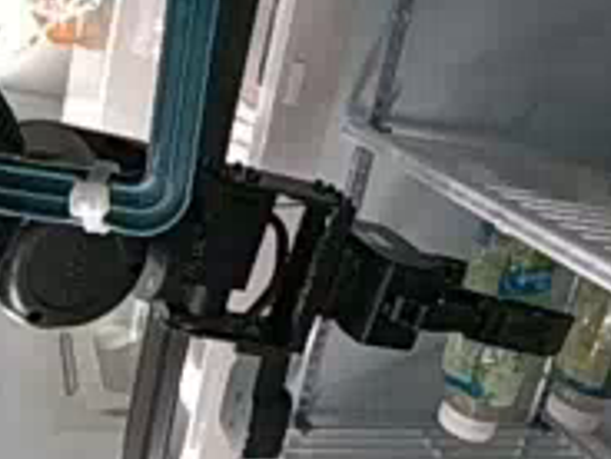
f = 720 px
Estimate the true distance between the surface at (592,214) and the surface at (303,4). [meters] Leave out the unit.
0.263
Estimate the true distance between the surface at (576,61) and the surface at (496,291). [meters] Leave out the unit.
0.271
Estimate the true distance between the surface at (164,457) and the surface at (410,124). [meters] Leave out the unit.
0.373
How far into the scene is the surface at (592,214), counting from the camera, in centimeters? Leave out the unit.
45.2
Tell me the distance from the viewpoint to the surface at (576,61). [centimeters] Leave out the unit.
66.8
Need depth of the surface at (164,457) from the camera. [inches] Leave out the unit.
26.2
